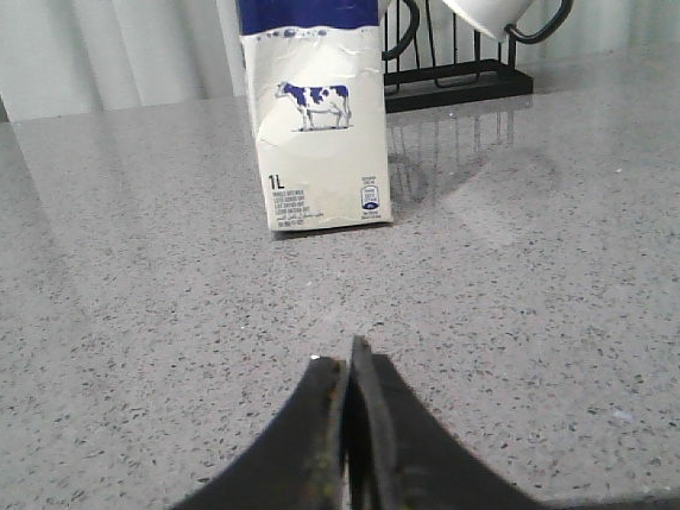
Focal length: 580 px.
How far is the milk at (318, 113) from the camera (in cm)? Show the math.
Actual size ~ 7.3 cm
Edge pixels: (249, 117), (385, 111)
Size in the image = sqrt((385 - 249)**2 + (117 - 111)**2) = 136 px
Distance from the camera = focal length * actual size / size in the image = 580 * 7.3 / 136 = 31.1 cm
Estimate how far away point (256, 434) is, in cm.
20.4
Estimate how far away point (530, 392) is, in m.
0.207
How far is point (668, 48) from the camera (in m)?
0.690
